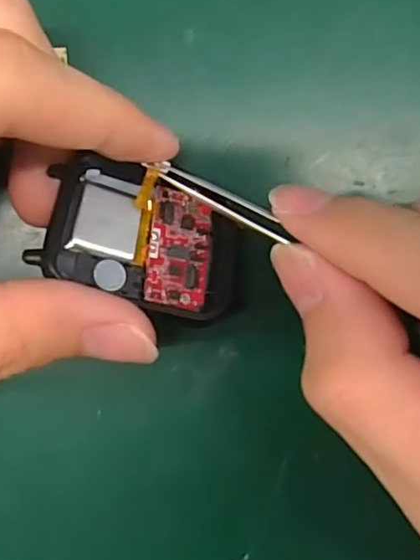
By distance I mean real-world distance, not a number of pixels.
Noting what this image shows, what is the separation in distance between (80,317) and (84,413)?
1.74 inches

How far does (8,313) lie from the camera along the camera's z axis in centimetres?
10.7

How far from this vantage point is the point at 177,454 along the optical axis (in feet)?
0.500

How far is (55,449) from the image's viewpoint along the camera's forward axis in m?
0.149

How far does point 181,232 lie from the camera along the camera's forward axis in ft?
0.446

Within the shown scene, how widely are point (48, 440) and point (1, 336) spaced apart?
5.1 cm

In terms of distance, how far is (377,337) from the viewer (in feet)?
0.353

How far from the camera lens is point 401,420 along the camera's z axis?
0.107 metres

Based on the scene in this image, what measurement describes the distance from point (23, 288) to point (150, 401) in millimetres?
54

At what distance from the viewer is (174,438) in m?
0.152

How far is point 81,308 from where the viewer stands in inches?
4.45

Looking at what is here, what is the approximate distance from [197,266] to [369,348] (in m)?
0.045

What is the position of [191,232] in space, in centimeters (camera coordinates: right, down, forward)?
(-0.5, -1.2, 13.7)

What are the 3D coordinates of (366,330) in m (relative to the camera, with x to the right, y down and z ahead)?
(0.029, 0.009, 0.108)

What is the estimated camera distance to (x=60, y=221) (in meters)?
0.123

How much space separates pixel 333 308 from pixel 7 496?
0.099m

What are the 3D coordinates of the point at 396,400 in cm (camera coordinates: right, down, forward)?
(3.4, 2.2, 10.6)
